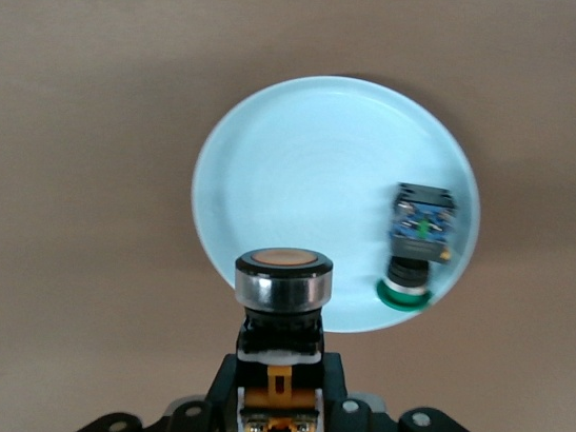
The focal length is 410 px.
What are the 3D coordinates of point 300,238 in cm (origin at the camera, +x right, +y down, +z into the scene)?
(0.9, 1.6, 28.9)

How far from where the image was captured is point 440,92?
9.05 inches

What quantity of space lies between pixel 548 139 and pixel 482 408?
0.233 meters

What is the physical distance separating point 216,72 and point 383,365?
25.8cm

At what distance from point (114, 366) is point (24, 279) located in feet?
0.381

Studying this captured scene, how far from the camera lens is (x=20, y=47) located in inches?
10.75

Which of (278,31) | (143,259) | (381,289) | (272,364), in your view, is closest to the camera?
(272,364)

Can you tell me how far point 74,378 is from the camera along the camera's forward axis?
1.410 feet

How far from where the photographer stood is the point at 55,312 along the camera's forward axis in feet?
1.268

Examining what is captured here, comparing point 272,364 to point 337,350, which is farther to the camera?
point 337,350

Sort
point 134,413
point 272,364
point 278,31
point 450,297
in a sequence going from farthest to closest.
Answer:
1. point 134,413
2. point 450,297
3. point 278,31
4. point 272,364

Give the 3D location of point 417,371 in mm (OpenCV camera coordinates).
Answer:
(107, 129, 329)

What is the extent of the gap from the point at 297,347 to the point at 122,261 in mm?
249

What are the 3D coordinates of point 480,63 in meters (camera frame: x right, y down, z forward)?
(0.106, -0.083, 0.219)

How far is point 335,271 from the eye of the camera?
0.295 meters

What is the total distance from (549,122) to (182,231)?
253 millimetres

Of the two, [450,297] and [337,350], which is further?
[337,350]

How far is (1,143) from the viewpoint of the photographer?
0.312 meters

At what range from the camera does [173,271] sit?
333mm

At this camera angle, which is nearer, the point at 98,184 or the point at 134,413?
the point at 98,184

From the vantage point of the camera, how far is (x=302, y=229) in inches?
11.23

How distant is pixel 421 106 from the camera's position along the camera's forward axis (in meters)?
0.235

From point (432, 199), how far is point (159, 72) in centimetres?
18.6
